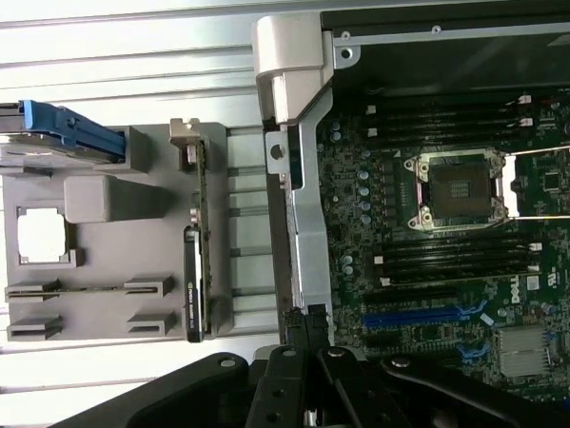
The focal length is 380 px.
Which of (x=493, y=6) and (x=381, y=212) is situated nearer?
(x=493, y=6)

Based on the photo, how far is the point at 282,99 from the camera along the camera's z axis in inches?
8.22

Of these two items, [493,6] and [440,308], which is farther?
[440,308]

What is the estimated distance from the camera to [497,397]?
0.286 feet

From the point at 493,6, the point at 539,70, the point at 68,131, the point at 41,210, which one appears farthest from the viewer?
the point at 41,210

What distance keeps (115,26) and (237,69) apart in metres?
0.13

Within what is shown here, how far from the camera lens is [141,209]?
0.29m

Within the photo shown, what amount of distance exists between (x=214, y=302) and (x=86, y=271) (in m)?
0.13

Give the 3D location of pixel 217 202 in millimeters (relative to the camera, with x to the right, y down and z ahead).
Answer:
(-66, -12, 366)

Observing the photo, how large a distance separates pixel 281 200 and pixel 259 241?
4.9 cm

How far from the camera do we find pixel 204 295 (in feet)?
0.96

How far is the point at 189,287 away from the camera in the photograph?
11.43 inches

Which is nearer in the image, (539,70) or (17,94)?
(539,70)

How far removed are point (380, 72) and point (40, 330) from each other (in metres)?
0.37

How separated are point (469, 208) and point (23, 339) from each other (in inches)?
17.03

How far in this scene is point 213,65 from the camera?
0.37 metres

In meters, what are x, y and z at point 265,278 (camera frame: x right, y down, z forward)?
(-0.019, 0.064, 0.372)

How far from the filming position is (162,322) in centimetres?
34.3

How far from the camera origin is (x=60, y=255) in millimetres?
347

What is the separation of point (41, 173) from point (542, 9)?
15.82 inches

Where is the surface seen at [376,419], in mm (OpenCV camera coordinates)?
(19, 43, 77)

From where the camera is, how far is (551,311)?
35.2 cm

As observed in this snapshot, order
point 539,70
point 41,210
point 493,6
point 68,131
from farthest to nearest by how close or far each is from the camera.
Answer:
point 41,210 → point 539,70 → point 68,131 → point 493,6
